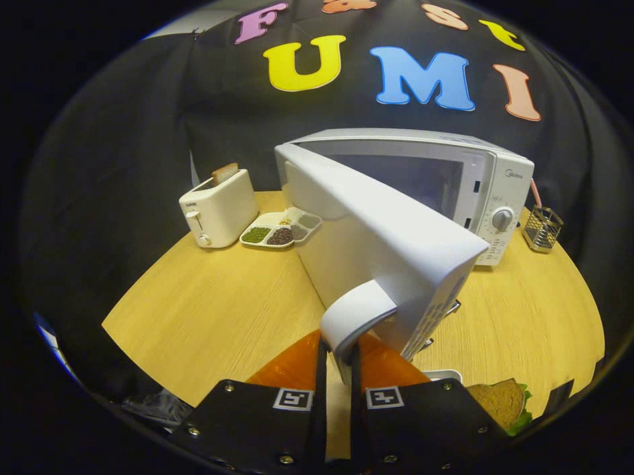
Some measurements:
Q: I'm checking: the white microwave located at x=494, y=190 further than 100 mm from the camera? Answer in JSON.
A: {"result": true}
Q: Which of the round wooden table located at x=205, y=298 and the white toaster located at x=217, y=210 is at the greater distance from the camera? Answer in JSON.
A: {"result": "white toaster"}
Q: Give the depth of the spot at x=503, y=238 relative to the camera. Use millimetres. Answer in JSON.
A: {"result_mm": 268}
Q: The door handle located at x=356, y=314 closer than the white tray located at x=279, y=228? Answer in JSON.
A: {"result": true}
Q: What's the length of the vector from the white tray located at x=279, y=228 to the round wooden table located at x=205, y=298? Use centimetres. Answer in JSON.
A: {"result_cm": 26.9}
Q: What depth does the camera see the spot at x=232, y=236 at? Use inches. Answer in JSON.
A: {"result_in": 20.8}
